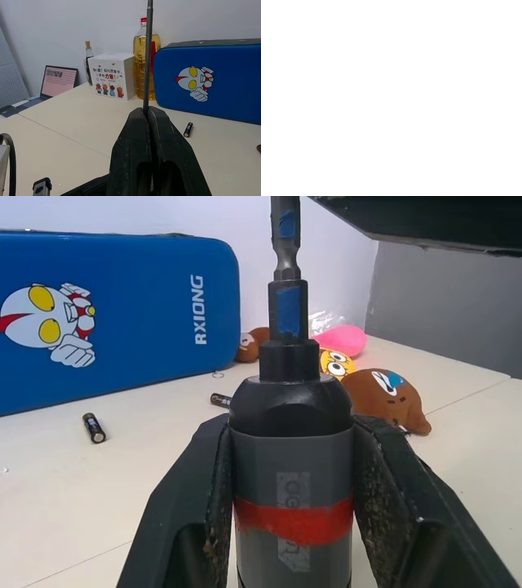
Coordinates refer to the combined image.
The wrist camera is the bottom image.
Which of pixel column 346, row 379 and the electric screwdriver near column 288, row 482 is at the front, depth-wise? the electric screwdriver near column 288, row 482
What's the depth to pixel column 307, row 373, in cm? 8.6 cm
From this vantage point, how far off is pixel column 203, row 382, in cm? 47.1 cm
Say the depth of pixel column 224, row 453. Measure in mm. 79 mm
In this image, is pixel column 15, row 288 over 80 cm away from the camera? no
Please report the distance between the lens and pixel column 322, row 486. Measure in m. 0.081 m
